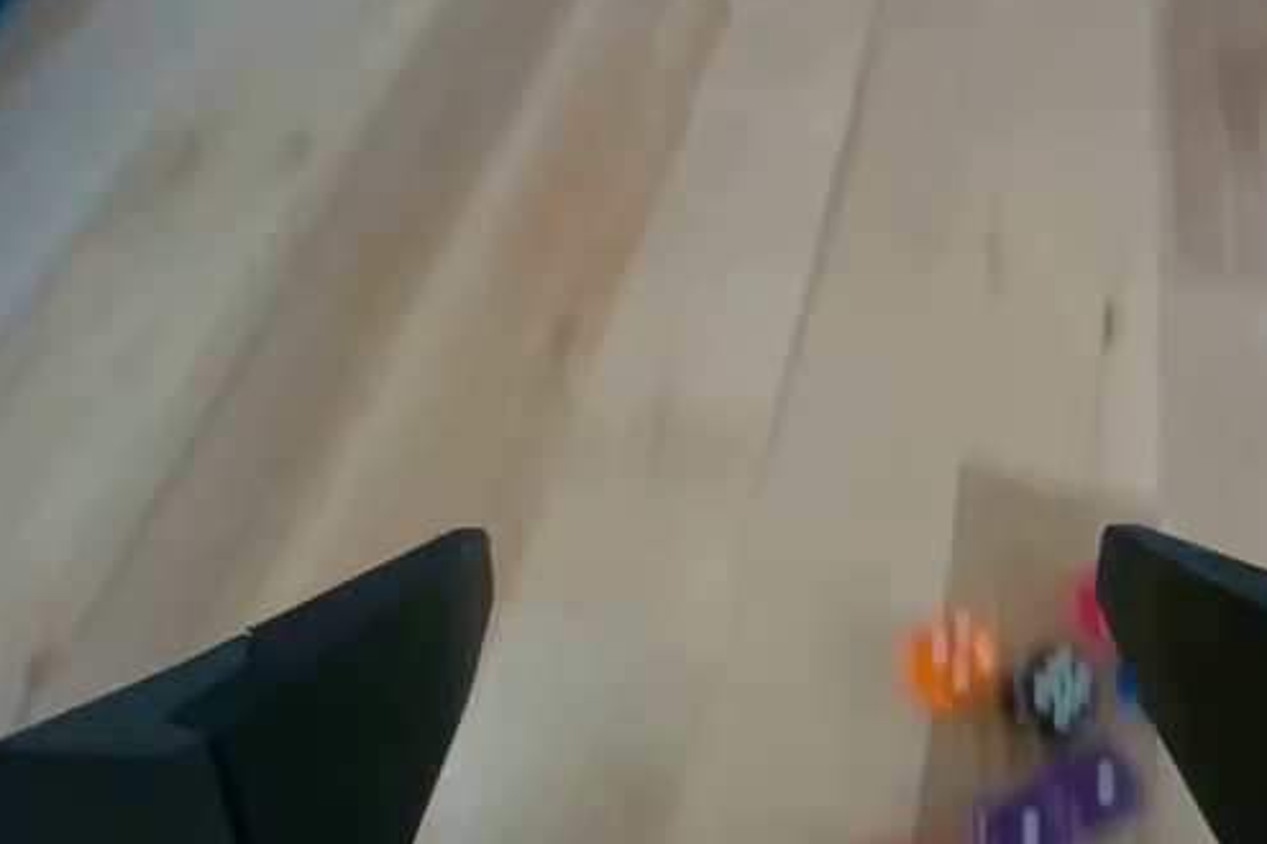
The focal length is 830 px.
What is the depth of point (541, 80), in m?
0.235
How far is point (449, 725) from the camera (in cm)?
9.3
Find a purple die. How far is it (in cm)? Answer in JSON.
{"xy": [1030, 829], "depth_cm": 14.3}
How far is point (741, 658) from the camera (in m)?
0.165
